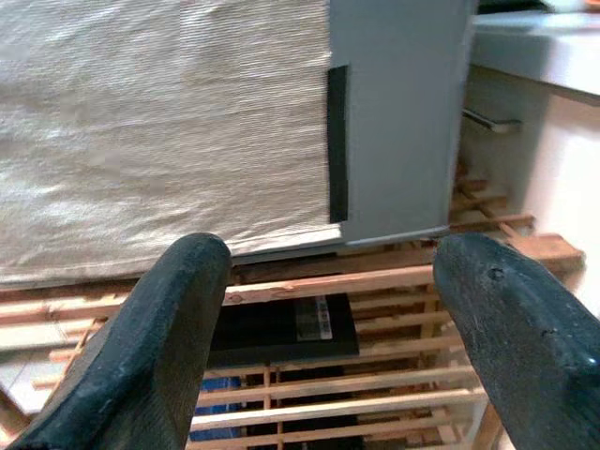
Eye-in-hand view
Relative to the camera, the white label near (x=323, y=319) sits at a depth of 481 millimetres.
Comparing pixel (x=52, y=156) with pixel (x=71, y=263), the nearer to the camera is pixel (x=52, y=156).
The straight-line distance between the white label near (x=323, y=319) and pixel (x=502, y=233) is 231 millimetres.
The distance of pixel (x=52, y=156) from pixel (x=271, y=95) is about 156 millimetres.
The distance from the camera to pixel (x=189, y=184) is 270 millimetres.
Judging by eye, pixel (x=83, y=284) is 334 millimetres from the camera.
Depth comparison of pixel (x=337, y=174) and pixel (x=502, y=233): the farther is pixel (x=502, y=233).
Seen from the camera, pixel (x=271, y=95) lies at a depth of 241 millimetres.
